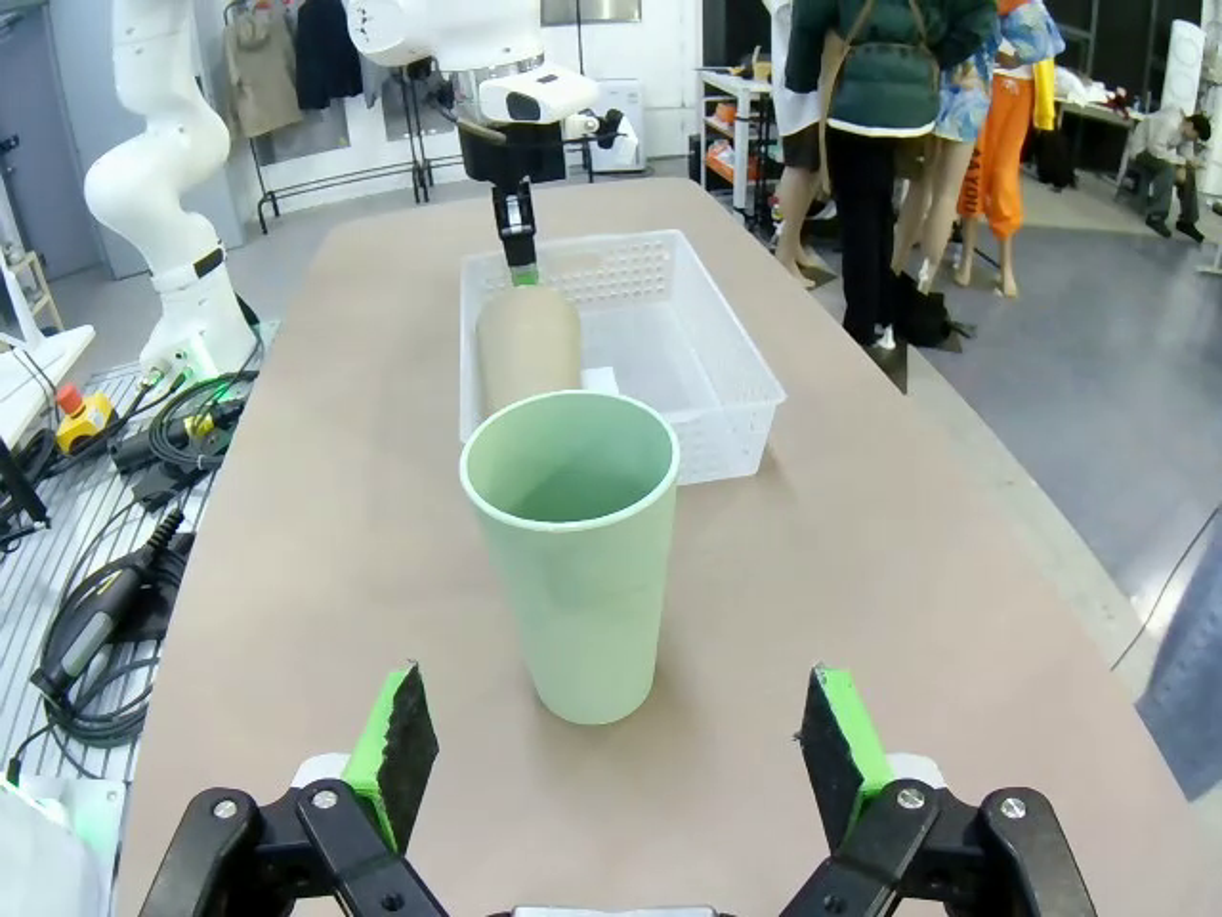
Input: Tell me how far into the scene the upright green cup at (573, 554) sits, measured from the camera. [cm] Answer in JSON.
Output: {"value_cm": 24.9}
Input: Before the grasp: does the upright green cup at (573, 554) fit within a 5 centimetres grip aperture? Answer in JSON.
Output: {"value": false}
